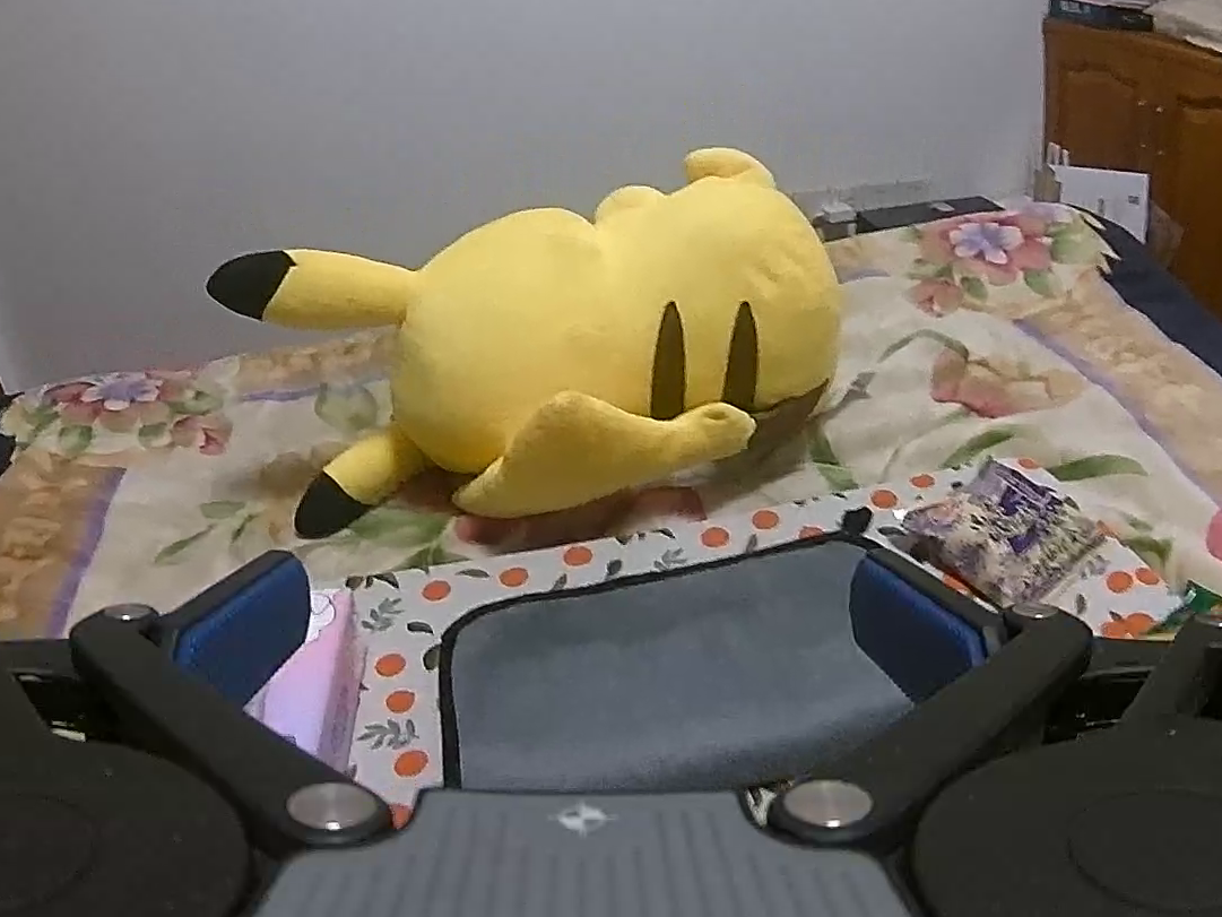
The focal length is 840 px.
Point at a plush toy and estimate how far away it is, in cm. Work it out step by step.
Pixel: (613, 339)
Endpoints: (506, 215), (575, 510)
Size in the image = √((575 − 506)² + (510 − 215)²) = 303 px
Real size ≈ 25.2 cm
Depth = focal length × real size / size in the image = 840 × 25.2 / 303 = 69.9 cm
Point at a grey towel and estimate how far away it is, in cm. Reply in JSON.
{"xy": [669, 667], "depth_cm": 49.6}
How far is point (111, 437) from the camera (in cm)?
83.3
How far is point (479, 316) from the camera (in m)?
0.66
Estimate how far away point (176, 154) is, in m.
1.59
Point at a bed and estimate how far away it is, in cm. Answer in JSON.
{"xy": [1088, 373], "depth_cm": 77.6}
